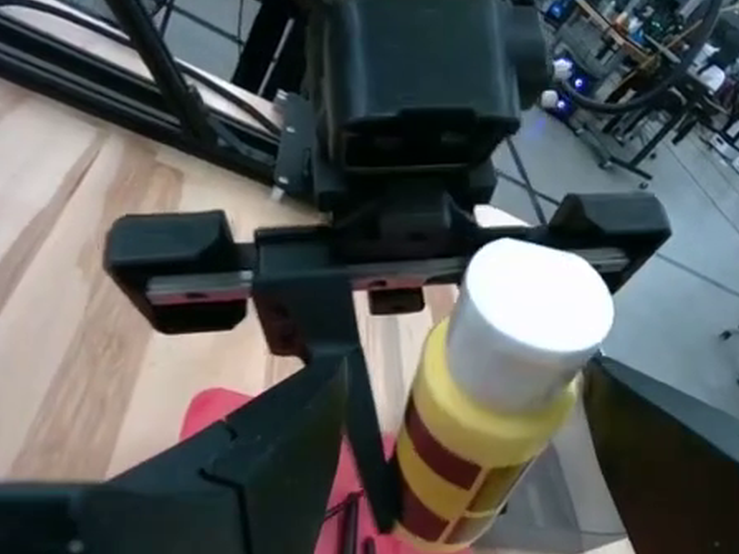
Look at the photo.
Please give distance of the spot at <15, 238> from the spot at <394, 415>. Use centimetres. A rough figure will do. 32
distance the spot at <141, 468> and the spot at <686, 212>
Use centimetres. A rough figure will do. 565
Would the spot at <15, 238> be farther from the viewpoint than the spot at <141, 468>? yes
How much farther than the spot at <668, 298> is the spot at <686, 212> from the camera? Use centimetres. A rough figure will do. 145
